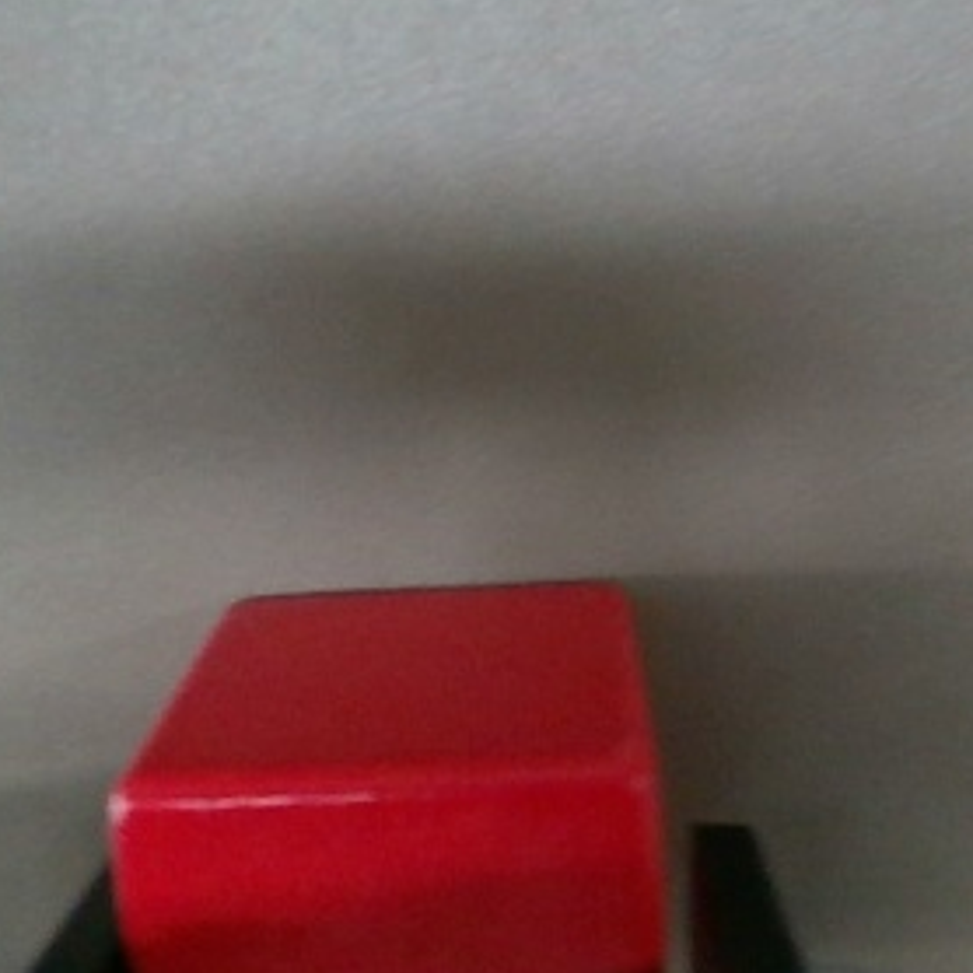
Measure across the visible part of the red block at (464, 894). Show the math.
Real size ~ 4.9 cm
Endpoints: (117, 894), (663, 894)
Apparent size = 663 - 117 = 546 px
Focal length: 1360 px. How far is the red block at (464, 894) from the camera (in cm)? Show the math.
Depth = focal length * real size / apparent size = 1360 * 4.9 / 546 = 12.2 cm
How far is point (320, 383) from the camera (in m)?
0.16
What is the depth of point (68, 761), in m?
0.17
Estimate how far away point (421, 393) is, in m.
0.16
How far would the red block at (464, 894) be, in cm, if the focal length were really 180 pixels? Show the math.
Depth = focal length * real size / apparent size = 180 * 4.9 / 546 = 1.6 cm
